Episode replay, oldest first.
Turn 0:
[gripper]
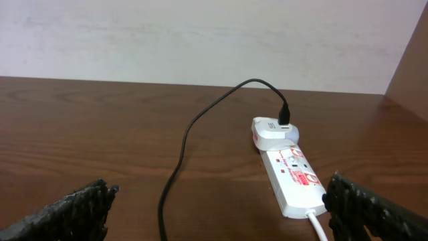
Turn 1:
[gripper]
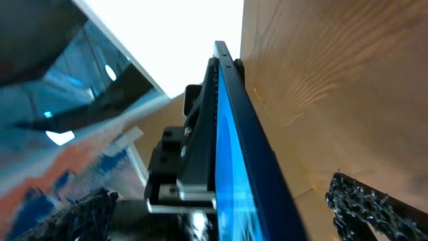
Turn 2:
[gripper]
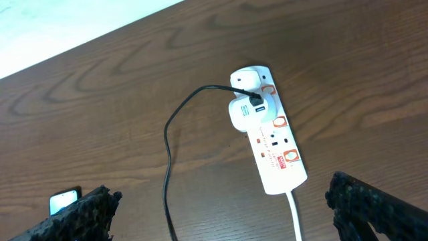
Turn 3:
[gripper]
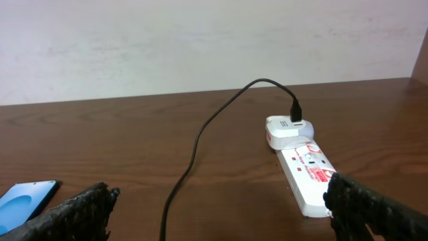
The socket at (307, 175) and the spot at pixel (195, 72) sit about 41.6cm from each other.
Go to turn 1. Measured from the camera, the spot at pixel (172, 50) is 67.3cm away.
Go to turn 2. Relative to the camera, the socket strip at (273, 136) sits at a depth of 33.6cm.
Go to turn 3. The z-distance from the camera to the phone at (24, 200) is 31.8cm.
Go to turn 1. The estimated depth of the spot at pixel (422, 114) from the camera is 28.4cm.
